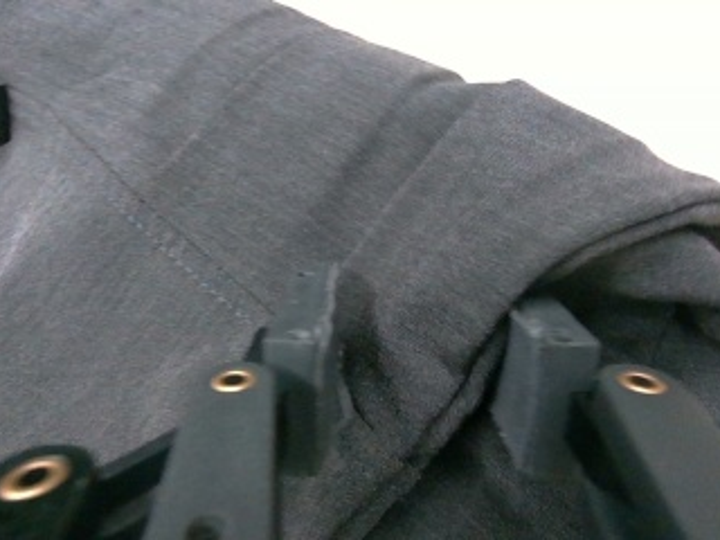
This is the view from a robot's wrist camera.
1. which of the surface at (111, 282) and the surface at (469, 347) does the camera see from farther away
The surface at (111, 282).
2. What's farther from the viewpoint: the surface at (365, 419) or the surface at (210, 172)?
The surface at (210, 172).
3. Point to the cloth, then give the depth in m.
(167, 169), 0.13 m
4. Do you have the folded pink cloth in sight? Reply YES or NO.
NO.
